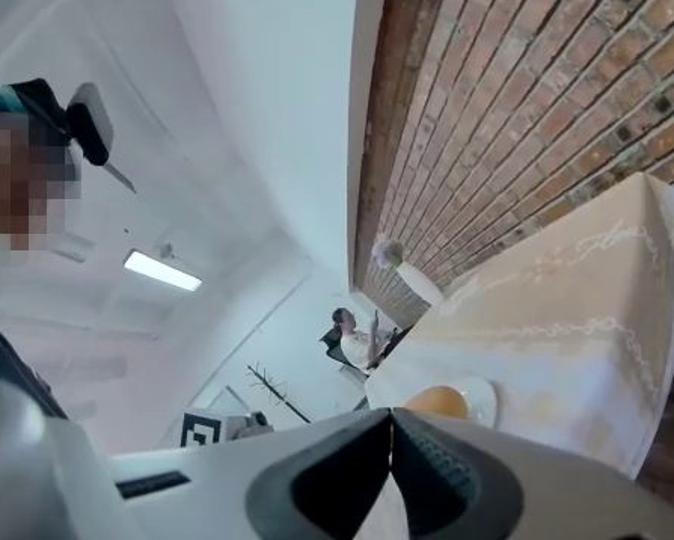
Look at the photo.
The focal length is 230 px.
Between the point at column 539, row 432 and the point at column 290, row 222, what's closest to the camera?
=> the point at column 539, row 432
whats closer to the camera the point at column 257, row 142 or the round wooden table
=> I don't see any round wooden table in this image.
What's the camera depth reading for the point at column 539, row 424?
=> Looks like 11.4 centimeters.
